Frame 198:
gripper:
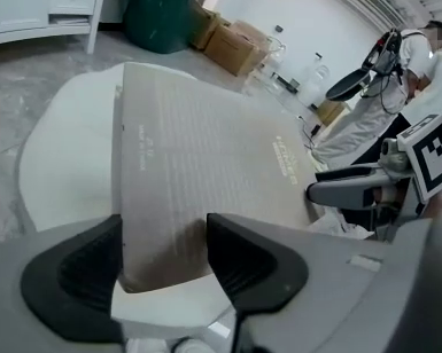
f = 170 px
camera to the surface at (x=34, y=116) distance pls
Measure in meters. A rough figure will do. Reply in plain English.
Maybe 0.39 metres.
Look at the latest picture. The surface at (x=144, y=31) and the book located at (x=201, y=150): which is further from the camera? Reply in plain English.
It would be the surface at (x=144, y=31).
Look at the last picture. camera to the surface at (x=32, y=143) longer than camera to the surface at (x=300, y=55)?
No.
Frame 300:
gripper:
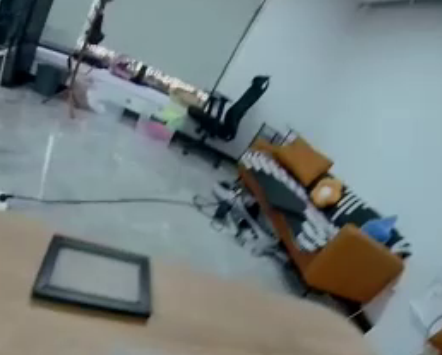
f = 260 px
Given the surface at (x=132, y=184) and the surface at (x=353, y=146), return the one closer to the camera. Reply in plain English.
The surface at (x=132, y=184) is closer.
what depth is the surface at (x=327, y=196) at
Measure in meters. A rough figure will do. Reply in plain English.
2.15 metres or so.
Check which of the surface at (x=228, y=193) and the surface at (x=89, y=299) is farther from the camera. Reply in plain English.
The surface at (x=228, y=193), it's more distant.
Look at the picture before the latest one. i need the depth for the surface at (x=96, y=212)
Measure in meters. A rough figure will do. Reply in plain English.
Depth: 0.25 metres.
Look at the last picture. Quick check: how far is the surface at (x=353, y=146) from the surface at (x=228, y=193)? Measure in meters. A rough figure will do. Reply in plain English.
Around 1.31 metres, point to point.
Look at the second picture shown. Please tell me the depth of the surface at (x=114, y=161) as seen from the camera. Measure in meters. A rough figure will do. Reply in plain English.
Around 1.87 metres.
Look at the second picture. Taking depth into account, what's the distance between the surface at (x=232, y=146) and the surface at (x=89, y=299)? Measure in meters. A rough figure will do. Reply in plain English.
That's roughly 3.48 metres.
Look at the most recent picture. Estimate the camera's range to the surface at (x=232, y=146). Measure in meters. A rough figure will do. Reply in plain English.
It's roughly 3.69 metres from the lens.
